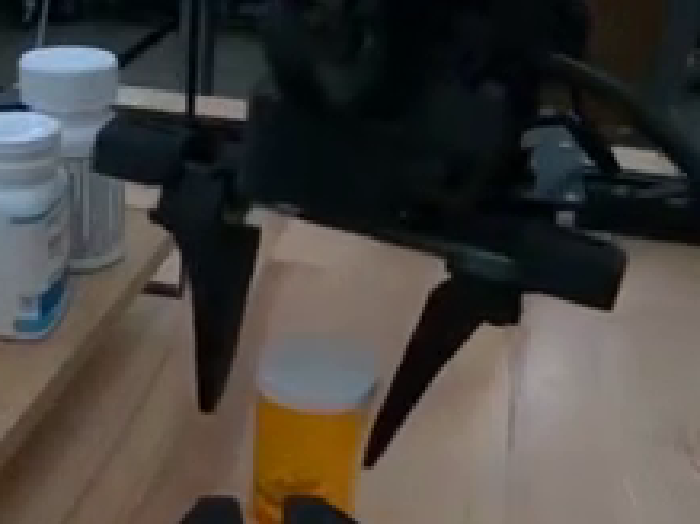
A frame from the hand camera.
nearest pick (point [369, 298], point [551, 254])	Point [551, 254].
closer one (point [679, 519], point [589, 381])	Point [679, 519].
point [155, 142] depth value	35.5cm.
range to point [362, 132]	29.2cm.
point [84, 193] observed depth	45.3cm.
